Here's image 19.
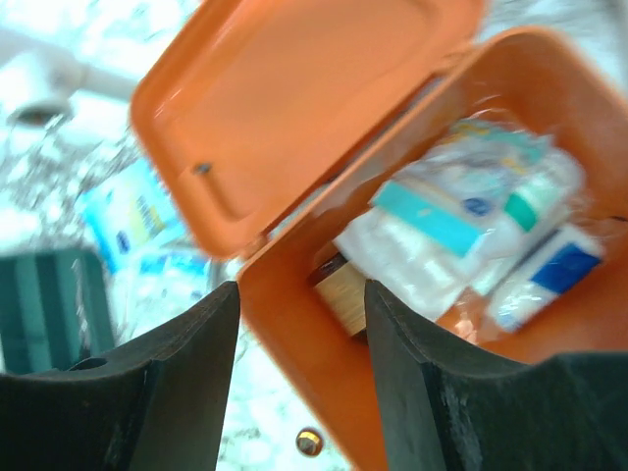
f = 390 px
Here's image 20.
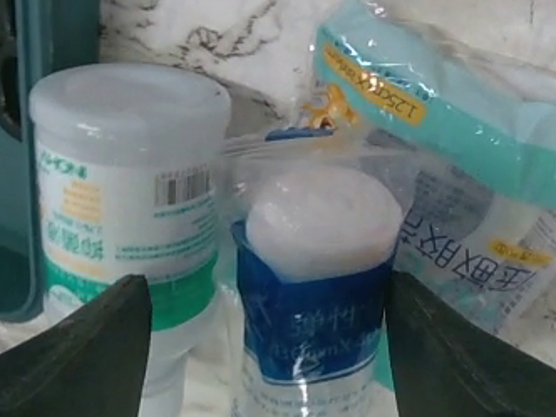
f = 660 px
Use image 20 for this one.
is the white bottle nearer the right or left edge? left
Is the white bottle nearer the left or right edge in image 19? right
